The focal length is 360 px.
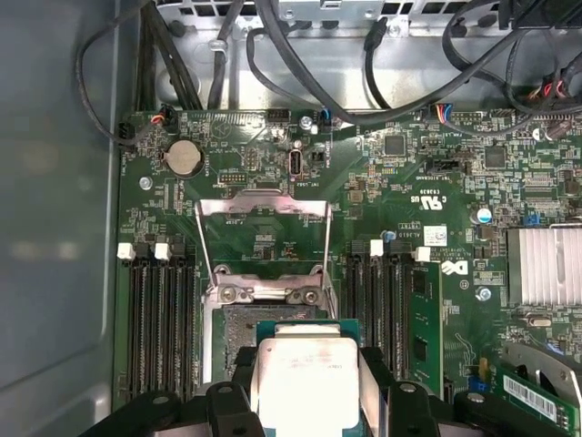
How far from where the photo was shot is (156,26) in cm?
22.3

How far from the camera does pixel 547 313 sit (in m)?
0.200

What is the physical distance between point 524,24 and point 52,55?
0.703 feet

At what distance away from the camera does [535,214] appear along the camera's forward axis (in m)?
0.204

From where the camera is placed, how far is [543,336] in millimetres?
200

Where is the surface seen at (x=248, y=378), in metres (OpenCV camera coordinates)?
(-0.014, 0.053, 0.123)

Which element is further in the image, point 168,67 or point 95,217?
point 168,67

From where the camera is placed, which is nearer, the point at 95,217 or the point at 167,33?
the point at 95,217

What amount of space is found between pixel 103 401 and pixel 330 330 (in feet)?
0.462

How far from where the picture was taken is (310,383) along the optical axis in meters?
0.147

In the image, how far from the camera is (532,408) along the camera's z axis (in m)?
0.151

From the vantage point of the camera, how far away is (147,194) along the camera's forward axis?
0.212 metres

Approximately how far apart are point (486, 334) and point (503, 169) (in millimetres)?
95

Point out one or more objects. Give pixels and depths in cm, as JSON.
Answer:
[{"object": "cover", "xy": [265, 199], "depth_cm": 21.0}, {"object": "cpu", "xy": [300, 396], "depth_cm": 14.7}]

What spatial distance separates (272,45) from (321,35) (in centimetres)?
3.2

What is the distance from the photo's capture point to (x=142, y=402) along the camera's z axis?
105 millimetres

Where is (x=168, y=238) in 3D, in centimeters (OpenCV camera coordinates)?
(-7.0, 0.9, 20.9)

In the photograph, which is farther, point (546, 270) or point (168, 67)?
point (168, 67)
